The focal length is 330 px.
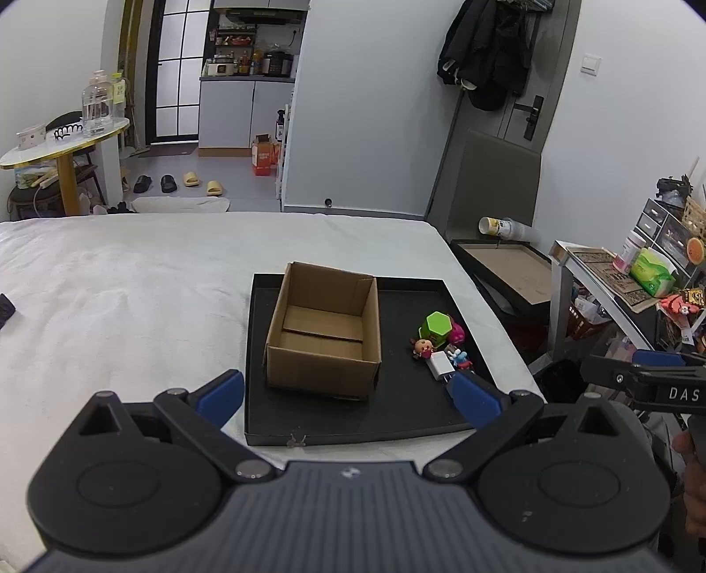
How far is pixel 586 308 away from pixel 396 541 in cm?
87.9

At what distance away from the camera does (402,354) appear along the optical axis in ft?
1.83

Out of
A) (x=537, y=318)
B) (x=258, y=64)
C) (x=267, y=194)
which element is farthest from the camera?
(x=258, y=64)

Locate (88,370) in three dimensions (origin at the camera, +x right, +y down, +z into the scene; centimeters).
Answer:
(-42.1, 12.0, 40.0)

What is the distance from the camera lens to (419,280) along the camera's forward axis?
0.68 metres

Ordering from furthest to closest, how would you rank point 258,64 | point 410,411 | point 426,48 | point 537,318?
point 258,64, point 426,48, point 537,318, point 410,411

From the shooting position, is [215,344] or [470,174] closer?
[215,344]

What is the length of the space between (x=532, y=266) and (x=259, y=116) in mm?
2406

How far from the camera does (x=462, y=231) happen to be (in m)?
1.06

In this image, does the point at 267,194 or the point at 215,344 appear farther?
the point at 267,194

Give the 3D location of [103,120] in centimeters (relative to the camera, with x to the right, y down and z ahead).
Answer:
(-76.1, -54.1, 69.4)

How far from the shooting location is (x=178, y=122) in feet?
8.59

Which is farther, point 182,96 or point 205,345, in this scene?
point 182,96

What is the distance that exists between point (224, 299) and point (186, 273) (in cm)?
12.9

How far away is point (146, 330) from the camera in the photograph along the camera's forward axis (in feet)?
1.60

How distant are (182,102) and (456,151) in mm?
2600

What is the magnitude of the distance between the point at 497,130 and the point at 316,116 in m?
0.92

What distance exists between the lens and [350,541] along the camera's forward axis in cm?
4.1

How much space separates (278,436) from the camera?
37.9 cm

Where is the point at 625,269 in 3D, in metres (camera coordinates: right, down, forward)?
(0.583, -0.054, 0.514)

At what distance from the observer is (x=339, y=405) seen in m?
0.46

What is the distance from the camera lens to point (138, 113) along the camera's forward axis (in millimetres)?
2383

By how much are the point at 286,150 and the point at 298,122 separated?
23.4 cm
